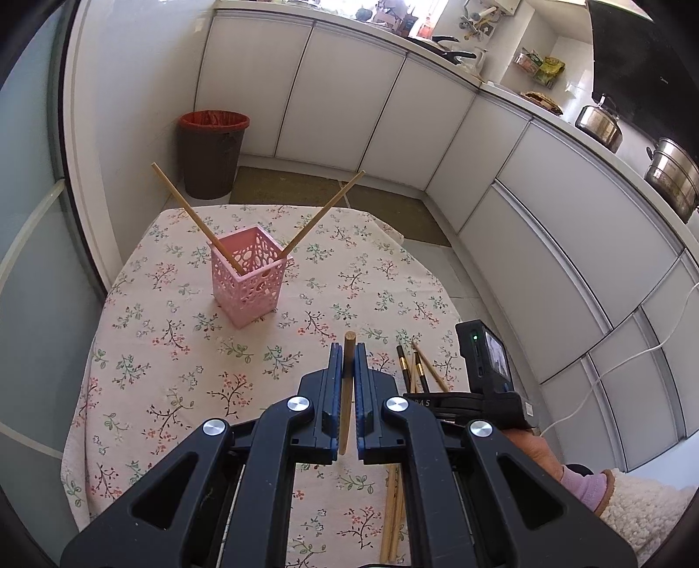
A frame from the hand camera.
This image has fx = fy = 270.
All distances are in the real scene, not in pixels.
Operator: I'm wondering how far the spot at [333, 314] is from the spot at [153, 296].
Robot: Roughly 0.277 m
Operator: I'm wondering how far the spot at [247, 334] is from the spot at [138, 270].
Robot: Roughly 0.215 m
Operator: I'm wondering how far the spot at [415, 188] is from the spot at [500, 106].
Robot: Roughly 0.660 m
Operator: How much distance separates the camera from the spot at [138, 270]?
Robot: Roughly 0.325 m
Operator: Estimate the distance between the camera and the spot at [333, 314].
Robot: Roughly 0.407 m
Operator: Would you say the spot at [437, 430] or the spot at [500, 106] is farther from the camera?
Robot: The spot at [500, 106]
Operator: Which of the spot at [153, 296] and the spot at [415, 188] is the camera farther from?
Robot: The spot at [415, 188]
Operator: How far back from the lens is the spot at [247, 334]?
Robot: Roughly 0.335 m
